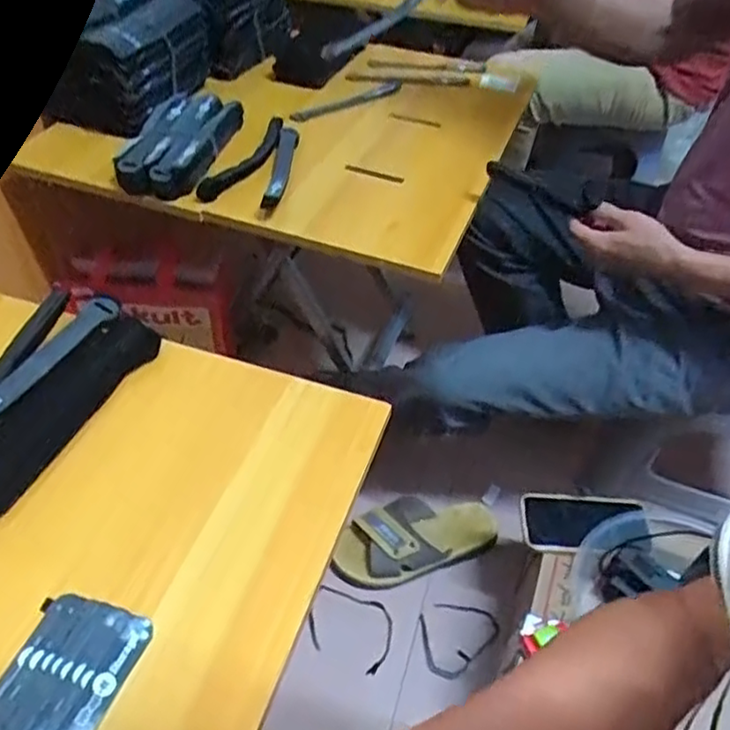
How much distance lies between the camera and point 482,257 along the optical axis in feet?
3.464

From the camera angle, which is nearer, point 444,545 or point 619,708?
point 619,708

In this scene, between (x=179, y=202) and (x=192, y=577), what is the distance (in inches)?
18.72

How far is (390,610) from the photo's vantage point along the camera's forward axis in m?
0.927

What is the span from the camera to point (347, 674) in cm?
86.8

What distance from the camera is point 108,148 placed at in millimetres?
898

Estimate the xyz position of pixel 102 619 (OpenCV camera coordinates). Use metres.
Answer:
(-0.170, 0.165, 0.414)

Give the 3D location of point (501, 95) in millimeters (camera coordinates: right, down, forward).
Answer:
(223, -441, 1045)

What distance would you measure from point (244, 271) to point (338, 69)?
0.357 meters

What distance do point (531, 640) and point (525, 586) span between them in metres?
0.253

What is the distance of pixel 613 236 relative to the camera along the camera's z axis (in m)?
0.719

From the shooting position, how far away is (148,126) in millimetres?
812

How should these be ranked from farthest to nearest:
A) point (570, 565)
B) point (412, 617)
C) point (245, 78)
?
point (245, 78), point (412, 617), point (570, 565)

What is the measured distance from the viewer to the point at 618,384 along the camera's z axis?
790 mm

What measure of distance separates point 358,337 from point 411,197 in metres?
0.358

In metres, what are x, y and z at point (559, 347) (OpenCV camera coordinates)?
(0.263, -0.023, 0.863)

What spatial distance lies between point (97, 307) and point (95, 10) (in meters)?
0.569

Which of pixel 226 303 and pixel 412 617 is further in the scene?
pixel 226 303

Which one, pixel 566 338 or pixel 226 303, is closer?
pixel 566 338

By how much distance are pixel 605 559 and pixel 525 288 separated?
479 millimetres

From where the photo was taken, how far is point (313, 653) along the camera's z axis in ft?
2.887

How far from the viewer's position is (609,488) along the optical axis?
3.394 ft

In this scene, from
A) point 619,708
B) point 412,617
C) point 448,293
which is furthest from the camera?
point 448,293
